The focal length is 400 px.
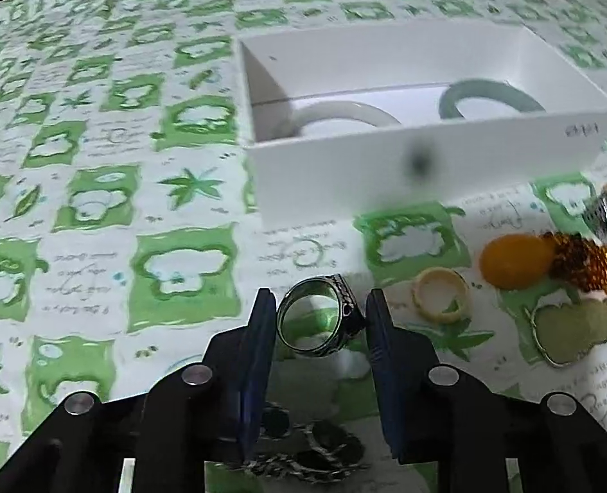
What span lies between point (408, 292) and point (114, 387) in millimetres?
113

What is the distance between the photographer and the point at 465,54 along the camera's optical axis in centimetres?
21.0

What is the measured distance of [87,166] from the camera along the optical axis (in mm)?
190

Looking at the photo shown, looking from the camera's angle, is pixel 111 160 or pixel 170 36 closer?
pixel 111 160

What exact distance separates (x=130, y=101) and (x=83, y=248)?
0.383 ft

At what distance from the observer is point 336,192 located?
0.502 ft

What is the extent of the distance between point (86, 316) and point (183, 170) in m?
0.085

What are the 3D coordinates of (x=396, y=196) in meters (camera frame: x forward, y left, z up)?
(0.162, -0.039, 0.021)

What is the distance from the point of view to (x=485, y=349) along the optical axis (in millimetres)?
128

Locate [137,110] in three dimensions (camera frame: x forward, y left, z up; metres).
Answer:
(0.219, 0.104, 0.081)

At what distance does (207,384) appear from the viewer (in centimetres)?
7.5

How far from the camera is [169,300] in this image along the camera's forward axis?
0.472 feet

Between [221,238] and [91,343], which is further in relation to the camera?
[221,238]

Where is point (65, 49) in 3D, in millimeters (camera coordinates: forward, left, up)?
(294, 233, 180)

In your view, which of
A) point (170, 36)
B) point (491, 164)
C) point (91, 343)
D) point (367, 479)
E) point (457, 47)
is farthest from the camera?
point (170, 36)

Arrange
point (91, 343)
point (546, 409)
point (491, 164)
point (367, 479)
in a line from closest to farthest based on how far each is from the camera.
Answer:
point (546, 409) < point (367, 479) < point (91, 343) < point (491, 164)

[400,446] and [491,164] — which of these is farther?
[491,164]

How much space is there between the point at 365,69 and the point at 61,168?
18.4 centimetres

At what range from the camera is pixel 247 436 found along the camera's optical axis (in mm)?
67

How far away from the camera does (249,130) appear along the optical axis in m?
0.138

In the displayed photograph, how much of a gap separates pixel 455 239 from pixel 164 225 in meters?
0.125

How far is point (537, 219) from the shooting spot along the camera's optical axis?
0.531 ft

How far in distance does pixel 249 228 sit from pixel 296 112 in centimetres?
7.8
